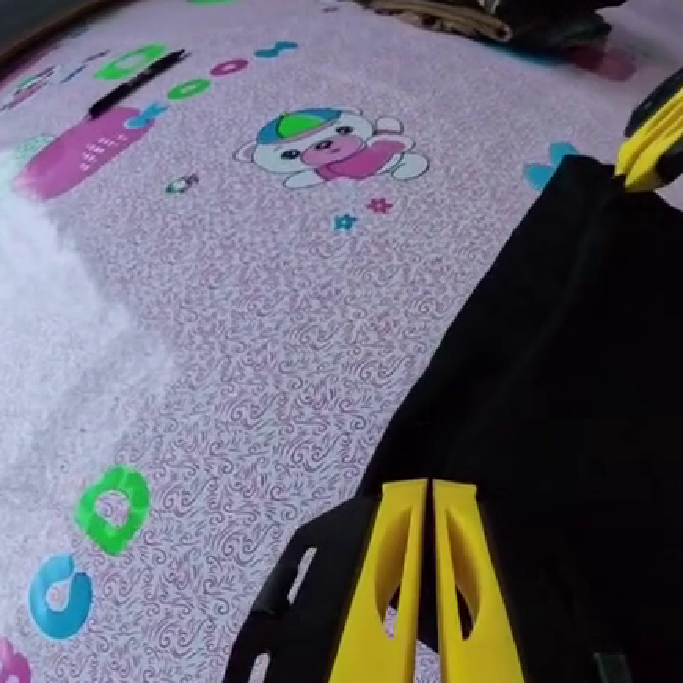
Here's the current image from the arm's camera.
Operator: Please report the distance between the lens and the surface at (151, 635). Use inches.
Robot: 6.9 inches.
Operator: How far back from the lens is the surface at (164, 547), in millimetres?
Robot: 198 millimetres.
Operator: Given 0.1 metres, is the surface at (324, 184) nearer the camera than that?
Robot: No.
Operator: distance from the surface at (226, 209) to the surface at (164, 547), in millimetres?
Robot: 228 millimetres.
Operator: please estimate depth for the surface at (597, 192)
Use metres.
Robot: 0.302 metres.
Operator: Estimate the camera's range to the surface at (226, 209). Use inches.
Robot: 12.7 inches.
